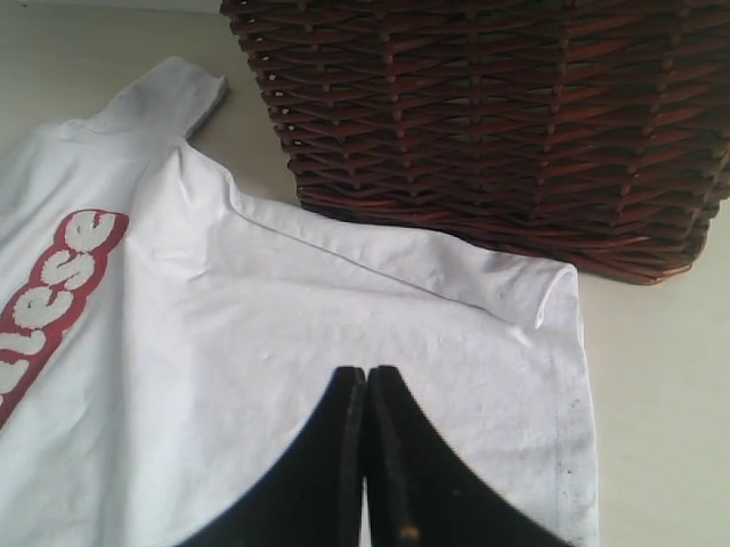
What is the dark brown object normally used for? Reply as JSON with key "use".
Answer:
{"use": "holding or storing things"}
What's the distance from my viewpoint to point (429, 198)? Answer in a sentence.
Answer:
I'd estimate 37.5cm.
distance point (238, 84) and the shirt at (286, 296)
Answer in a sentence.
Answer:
It's about 28.4cm.
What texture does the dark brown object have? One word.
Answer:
Woven
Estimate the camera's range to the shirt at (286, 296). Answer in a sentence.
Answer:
The depth is 40.3cm.
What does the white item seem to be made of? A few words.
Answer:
Soft, cotton-like fabric
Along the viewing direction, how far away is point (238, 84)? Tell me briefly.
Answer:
Maybe 58.5cm.
